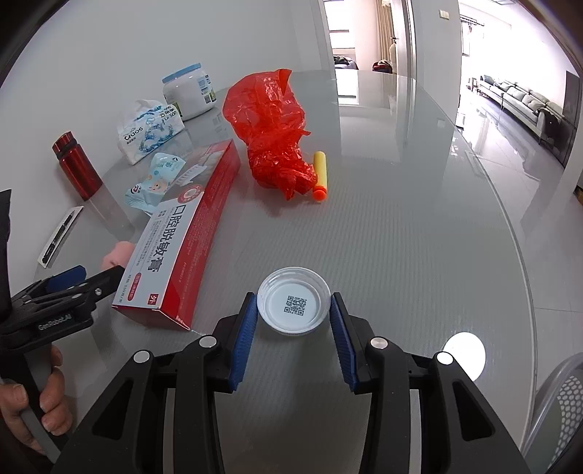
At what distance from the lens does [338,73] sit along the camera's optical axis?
657mm

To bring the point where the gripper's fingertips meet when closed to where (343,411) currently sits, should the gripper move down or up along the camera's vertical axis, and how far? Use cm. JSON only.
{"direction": "down", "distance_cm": 5.0}

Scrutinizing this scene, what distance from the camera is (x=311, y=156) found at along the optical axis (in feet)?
0.81

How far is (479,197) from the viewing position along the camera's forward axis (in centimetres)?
16.7

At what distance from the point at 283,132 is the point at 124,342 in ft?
0.76

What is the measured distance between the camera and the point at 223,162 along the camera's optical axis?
0.21 metres

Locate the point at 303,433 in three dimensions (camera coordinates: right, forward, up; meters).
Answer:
(0.006, 0.090, -0.098)

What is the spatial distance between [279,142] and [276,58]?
65.39 inches

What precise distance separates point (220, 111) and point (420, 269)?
59.6 cm

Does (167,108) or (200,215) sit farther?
(167,108)

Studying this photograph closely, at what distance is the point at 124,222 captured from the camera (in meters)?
0.25

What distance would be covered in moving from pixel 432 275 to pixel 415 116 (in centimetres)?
33.0

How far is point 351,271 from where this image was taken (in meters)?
0.15

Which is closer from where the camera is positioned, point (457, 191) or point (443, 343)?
point (443, 343)

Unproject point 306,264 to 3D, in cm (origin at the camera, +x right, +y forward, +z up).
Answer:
(1.0, 15.7, -1.0)

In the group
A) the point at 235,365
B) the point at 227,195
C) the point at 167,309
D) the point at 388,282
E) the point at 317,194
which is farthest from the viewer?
the point at 227,195

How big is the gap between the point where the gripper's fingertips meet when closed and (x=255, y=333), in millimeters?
29

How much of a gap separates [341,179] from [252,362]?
177 mm

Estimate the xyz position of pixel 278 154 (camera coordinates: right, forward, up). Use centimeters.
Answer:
(-1.3, 18.4, 8.3)

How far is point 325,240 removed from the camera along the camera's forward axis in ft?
0.55

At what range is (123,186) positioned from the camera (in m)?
0.34

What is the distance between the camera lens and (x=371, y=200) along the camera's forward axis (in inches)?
7.29

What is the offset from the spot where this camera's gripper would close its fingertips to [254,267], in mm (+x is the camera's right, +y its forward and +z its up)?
(-29, 34, 24)

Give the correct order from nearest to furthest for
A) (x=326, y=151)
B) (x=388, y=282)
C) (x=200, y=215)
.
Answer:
(x=388, y=282)
(x=200, y=215)
(x=326, y=151)

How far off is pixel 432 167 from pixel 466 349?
0.20m

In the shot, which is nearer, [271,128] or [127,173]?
[271,128]

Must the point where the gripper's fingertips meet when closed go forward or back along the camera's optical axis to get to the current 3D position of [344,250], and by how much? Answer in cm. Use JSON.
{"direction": "forward", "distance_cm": 2.9}
